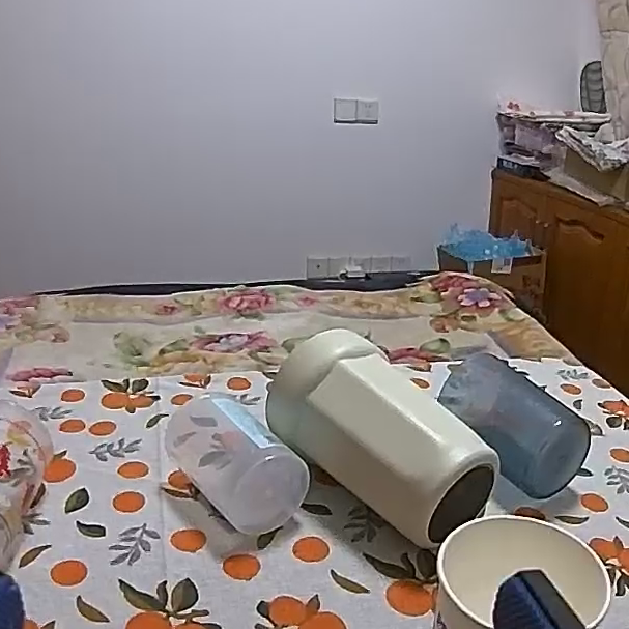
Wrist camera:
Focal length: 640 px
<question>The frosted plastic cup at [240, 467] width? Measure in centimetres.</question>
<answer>5.3</answer>
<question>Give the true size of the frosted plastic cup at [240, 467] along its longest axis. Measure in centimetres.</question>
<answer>9.5</answer>
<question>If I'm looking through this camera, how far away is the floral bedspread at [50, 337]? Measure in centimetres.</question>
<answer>127.1</answer>
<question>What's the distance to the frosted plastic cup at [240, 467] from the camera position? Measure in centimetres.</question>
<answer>34.9</answer>
